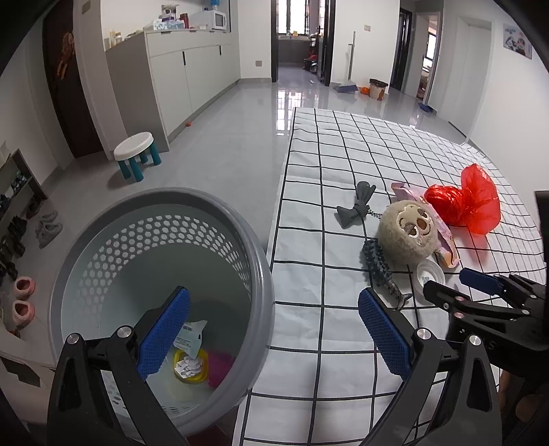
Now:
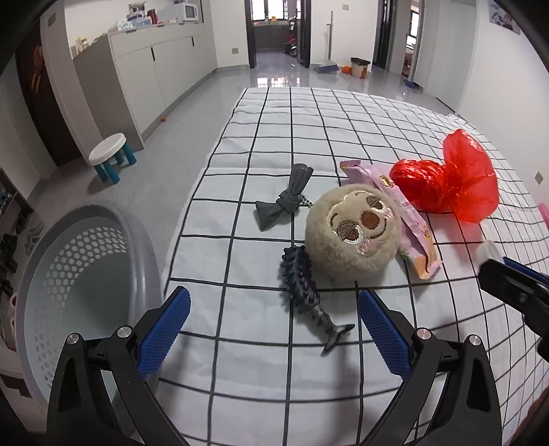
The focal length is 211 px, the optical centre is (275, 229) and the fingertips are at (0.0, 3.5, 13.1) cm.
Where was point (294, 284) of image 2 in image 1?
[376, 265]
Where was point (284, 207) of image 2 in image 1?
[359, 212]
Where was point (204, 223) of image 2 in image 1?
[297, 219]
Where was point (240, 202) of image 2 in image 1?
[322, 206]
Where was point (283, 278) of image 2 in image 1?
[366, 261]
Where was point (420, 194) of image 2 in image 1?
[446, 211]
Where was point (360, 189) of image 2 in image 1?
[412, 204]
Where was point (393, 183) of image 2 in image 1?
[428, 202]
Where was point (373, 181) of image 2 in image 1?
[415, 199]
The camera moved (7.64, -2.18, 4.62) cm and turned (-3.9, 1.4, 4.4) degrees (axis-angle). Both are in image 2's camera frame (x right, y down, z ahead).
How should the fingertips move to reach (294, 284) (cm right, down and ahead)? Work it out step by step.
Match in image 1: (376, 265)
Lens distortion: too large to triangulate
Estimated depth ≈ 13.0 cm
Right of the camera = (x − centre x) × depth / focal length = (294 − 275) × 13.0 / 211 = 1.2 cm
Down from the camera = (y − centre y) × depth / focal length = (284 − 229) × 13.0 / 211 = 3.4 cm
Offset = (right, down, depth) − fingertips = (1.2, 3.4, 13.0) − (0.0, 3.5, 13.1) = (1.2, -0.1, -0.1) cm
Between the fingers? yes
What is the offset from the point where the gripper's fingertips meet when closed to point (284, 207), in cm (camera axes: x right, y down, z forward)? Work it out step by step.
Match in image 1: (359, 212)
Lens distortion: too large to triangulate
Estimated depth ≈ 16.9 cm
Right of the camera = (x − centre x) × depth / focal length = (284 − 275) × 16.9 / 211 = 0.7 cm
Down from the camera = (y − centre y) × depth / focal length = (207 − 229) × 16.9 / 211 = -1.8 cm
Offset = (right, down, depth) − fingertips = (0.7, -1.8, 16.9) − (0.0, 3.5, 13.1) = (0.7, -5.3, 3.8) cm
Between the fingers? no
